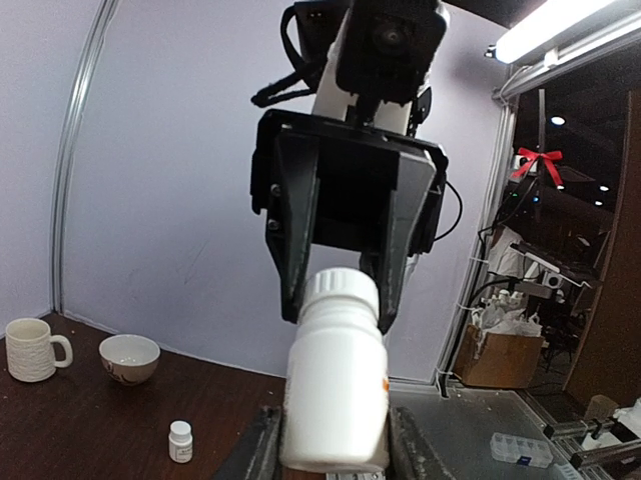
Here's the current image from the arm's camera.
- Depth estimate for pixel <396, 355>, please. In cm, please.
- The depth is 76.6 cm.
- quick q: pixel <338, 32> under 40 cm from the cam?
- Yes
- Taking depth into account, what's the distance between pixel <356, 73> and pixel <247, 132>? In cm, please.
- Somewhere around 61.2 cm.
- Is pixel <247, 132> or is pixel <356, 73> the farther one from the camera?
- Pixel <247, 132> is the farther one.
